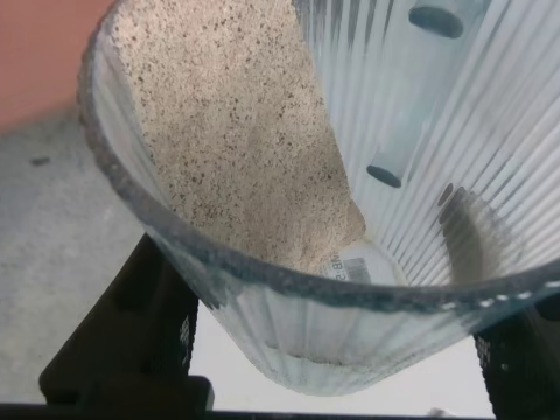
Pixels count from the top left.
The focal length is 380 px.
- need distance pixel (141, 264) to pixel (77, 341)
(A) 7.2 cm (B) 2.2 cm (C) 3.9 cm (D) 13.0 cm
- B
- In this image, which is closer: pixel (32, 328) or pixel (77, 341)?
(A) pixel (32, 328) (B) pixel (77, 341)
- B
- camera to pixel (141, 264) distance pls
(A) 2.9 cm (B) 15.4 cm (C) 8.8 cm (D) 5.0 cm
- C
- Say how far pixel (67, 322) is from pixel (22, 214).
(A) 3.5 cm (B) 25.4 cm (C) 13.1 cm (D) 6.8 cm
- C
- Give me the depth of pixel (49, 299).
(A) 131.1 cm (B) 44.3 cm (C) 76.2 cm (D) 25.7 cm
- D
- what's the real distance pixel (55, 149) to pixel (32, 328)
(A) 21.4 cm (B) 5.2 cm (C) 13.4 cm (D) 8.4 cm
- C
